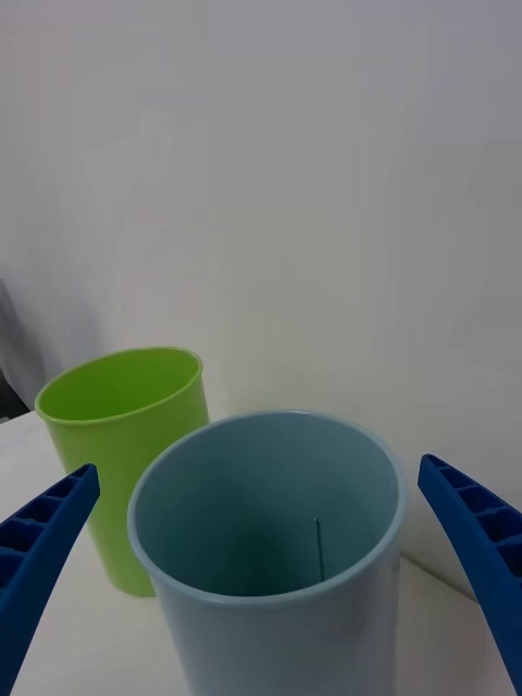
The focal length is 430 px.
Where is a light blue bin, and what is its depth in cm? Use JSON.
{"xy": [272, 630], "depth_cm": 19.5}
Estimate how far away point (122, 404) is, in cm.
51.0
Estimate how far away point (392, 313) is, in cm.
36.4
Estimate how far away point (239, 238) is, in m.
0.480
